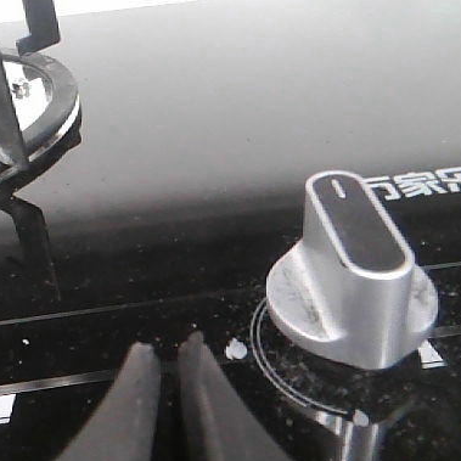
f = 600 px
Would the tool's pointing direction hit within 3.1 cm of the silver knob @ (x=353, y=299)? Nope
